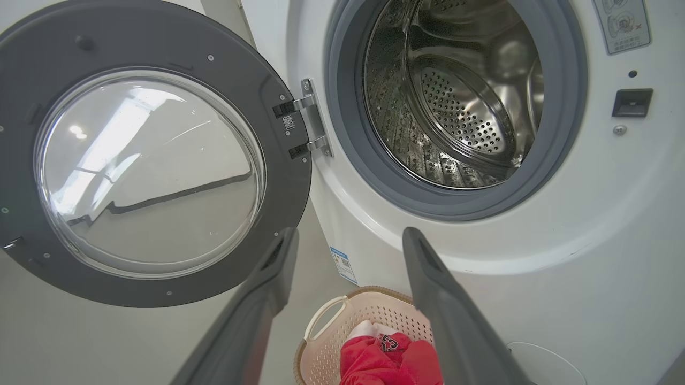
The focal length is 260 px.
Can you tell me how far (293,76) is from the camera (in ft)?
1.416

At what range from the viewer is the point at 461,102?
56.7 cm

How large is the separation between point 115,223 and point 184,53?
9.85 inches

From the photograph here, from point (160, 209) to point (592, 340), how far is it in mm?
575

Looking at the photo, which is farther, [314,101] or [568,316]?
[314,101]

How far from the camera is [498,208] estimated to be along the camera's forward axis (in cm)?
31.1

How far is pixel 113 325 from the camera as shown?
66.7cm

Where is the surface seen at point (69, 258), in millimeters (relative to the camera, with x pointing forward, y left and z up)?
(334, 365, -86)

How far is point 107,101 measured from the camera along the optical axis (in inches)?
12.27

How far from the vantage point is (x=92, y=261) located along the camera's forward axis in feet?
1.146

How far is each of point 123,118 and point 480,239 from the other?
493mm

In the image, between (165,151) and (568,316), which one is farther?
(165,151)

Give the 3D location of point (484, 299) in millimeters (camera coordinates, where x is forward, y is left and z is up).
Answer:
(372, -205, -152)

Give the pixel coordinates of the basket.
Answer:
(326,316)

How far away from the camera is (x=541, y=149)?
0.246 metres

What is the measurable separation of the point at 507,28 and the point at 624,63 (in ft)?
1.082

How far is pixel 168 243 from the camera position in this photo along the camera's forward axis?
0.394 m

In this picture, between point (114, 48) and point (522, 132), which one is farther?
point (522, 132)
